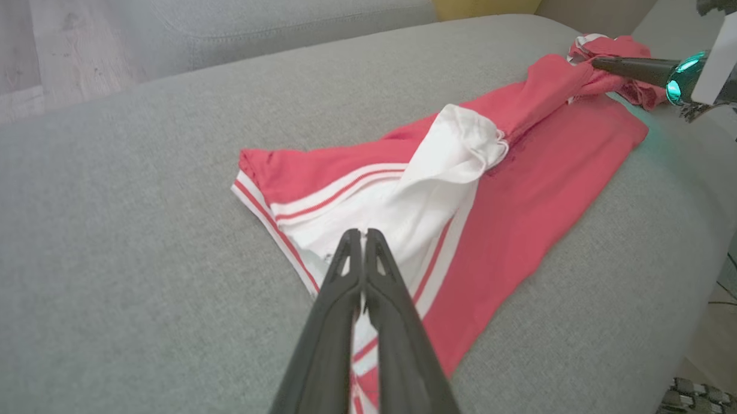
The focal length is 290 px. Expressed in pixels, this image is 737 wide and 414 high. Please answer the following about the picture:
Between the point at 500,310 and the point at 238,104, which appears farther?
the point at 238,104

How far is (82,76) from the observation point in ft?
2.611

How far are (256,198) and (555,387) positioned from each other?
0.226 meters

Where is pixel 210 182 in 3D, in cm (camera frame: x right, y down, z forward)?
(-11.3, -1.8, 20.5)

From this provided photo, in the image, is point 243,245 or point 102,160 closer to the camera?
point 243,245

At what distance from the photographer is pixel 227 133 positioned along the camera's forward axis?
0.236 m

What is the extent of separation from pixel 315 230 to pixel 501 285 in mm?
130

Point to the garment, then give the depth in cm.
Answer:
(519, 186), 24.6 cm

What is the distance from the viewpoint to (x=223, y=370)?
14.5 centimetres

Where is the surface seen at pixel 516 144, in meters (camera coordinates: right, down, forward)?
(0.137, -0.058, 0.273)

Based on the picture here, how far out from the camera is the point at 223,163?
0.710 ft

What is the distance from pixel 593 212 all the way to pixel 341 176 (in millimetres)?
228

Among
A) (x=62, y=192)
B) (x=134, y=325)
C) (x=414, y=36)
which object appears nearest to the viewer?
(x=134, y=325)

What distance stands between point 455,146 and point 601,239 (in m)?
0.187

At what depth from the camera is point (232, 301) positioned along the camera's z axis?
0.163 metres

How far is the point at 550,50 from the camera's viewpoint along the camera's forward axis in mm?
439

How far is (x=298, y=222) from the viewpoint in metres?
0.173

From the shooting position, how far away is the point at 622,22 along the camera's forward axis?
2.290ft
